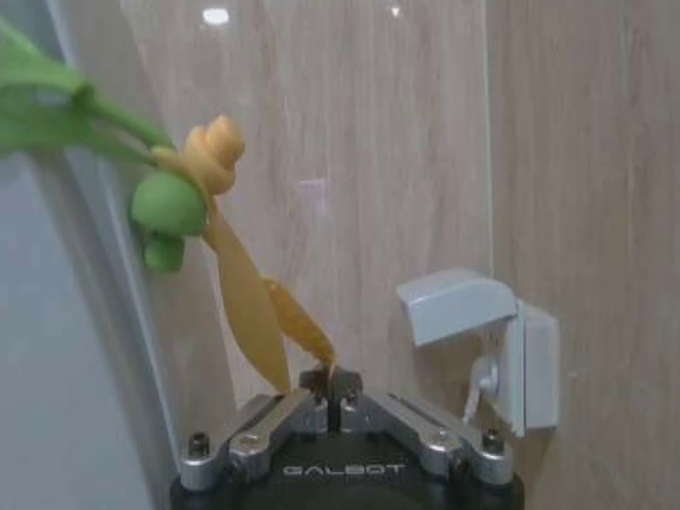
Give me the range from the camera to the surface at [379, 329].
21 inches
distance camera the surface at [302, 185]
21 inches
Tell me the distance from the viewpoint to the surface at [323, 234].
21 inches
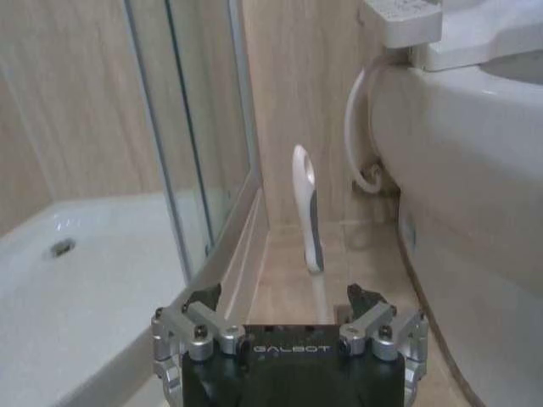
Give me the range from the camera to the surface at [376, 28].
16 inches
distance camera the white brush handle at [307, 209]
11 inches
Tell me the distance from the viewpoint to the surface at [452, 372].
20 inches
